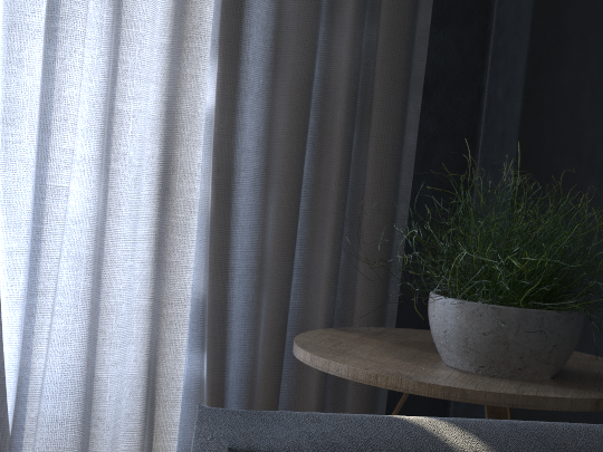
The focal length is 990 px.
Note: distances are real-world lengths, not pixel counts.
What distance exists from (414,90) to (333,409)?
756 mm

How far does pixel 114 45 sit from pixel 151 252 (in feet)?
1.44

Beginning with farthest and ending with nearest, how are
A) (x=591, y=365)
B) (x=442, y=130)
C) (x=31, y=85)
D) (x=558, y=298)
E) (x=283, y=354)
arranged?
(x=442, y=130)
(x=283, y=354)
(x=31, y=85)
(x=591, y=365)
(x=558, y=298)

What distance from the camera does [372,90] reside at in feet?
7.36

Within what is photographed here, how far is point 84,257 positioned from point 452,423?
115 centimetres

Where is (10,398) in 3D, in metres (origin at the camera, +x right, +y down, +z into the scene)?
(-0.61, 0.36, 2.06)

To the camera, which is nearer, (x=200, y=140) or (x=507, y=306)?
(x=507, y=306)

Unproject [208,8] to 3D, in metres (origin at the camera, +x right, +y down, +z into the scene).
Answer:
(-0.19, -0.45, 2.08)

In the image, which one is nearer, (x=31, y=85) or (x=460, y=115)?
(x=31, y=85)

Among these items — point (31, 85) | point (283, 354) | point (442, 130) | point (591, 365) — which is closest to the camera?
point (591, 365)

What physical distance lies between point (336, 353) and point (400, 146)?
32.2 inches

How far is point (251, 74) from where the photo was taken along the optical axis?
6.98 feet

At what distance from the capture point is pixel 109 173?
2050 mm

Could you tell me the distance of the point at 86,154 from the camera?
6.82 ft

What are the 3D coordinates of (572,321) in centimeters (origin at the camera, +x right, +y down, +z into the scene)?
(40, 14, 144)

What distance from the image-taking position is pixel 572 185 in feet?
6.82

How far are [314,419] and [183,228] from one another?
1018mm

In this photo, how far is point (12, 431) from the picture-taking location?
202cm

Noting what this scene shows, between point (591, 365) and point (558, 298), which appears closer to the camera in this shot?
point (558, 298)

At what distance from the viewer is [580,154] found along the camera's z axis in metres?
2.06

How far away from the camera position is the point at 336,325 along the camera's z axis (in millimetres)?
2268

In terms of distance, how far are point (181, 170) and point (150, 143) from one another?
0.31 ft

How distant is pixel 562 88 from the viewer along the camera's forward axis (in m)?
2.16
